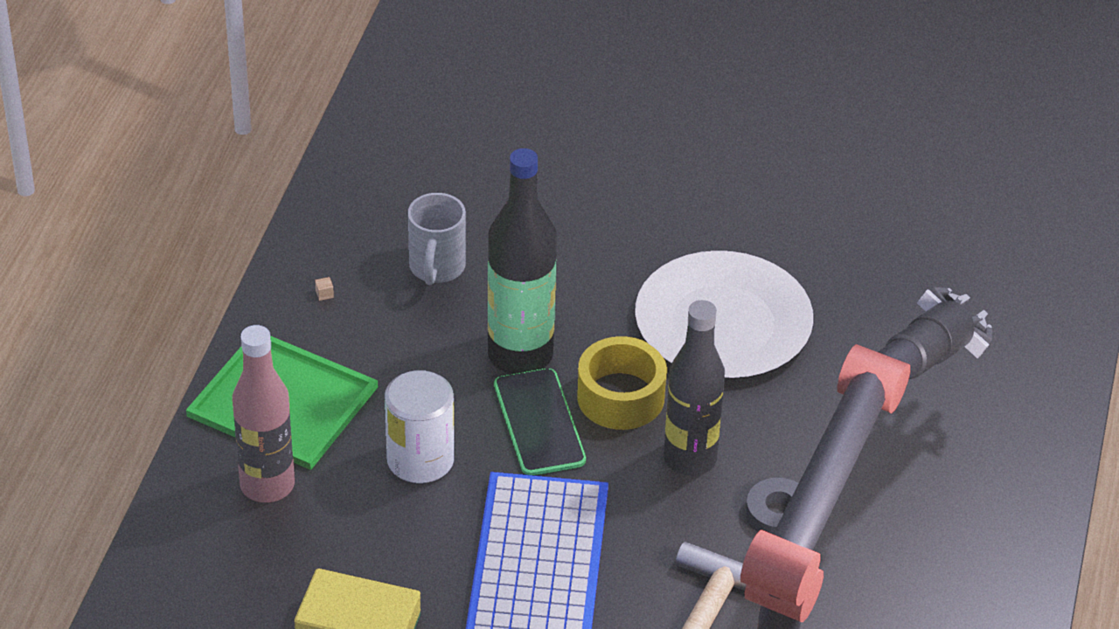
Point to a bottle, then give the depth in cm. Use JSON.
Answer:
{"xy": [262, 422], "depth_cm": 294.8}

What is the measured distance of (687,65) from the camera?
357.4cm

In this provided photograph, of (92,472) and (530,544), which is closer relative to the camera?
(530,544)

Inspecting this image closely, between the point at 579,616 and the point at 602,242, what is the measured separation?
58.6 centimetres

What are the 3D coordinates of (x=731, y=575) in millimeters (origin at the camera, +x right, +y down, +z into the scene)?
(182, 277, 2953)

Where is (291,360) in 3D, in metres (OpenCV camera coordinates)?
(-0.307, 0.053, 3.188)

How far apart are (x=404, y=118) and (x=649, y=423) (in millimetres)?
592

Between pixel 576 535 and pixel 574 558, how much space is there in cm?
3.3

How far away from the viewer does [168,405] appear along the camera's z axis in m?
4.254

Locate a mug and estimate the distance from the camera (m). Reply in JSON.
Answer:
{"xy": [436, 238], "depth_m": 3.234}

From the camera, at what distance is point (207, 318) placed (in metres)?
4.388

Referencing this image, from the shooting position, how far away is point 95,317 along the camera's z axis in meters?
4.384

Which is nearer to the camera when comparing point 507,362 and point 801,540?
point 801,540

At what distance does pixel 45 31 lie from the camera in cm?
487.5

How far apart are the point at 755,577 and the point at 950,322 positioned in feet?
1.607

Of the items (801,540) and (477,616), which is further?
(477,616)

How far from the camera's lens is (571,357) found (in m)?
3.204

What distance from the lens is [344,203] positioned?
3.379 meters

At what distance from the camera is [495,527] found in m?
3.000
